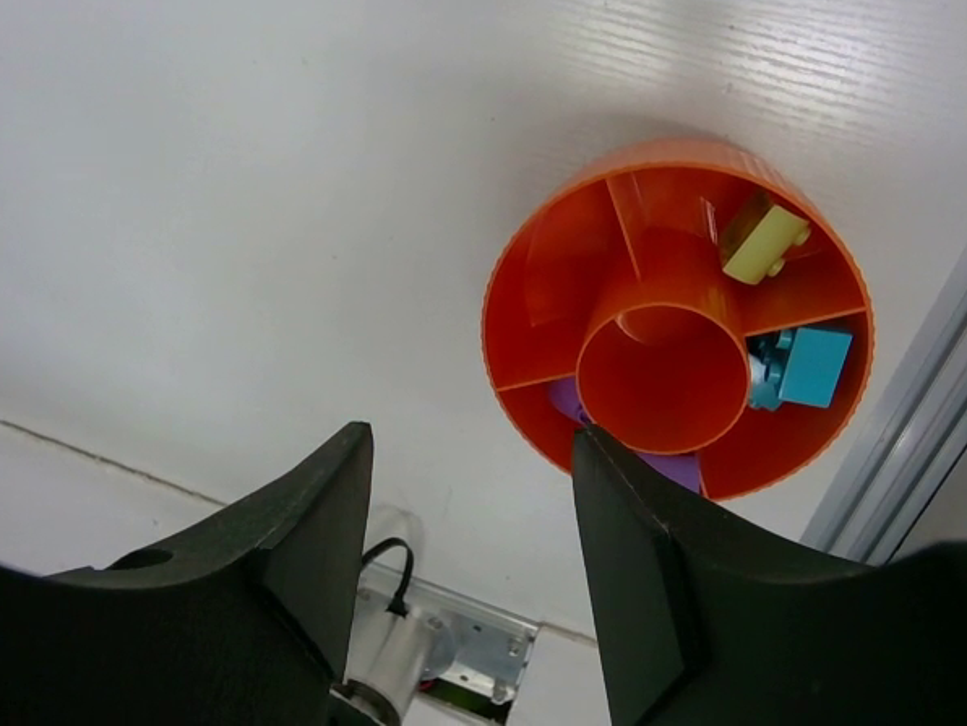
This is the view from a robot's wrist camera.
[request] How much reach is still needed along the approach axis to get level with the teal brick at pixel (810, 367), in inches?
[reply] Around 2.7 in
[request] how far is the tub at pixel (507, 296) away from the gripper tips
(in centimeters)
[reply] Around 14.8 cm
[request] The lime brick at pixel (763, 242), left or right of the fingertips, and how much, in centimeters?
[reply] Right by 11.2 cm
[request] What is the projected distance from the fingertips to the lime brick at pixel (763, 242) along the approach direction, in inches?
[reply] Around 4.2 in
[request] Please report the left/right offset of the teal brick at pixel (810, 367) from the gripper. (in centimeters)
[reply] Right by 12.7 cm
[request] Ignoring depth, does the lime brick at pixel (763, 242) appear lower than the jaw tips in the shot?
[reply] No
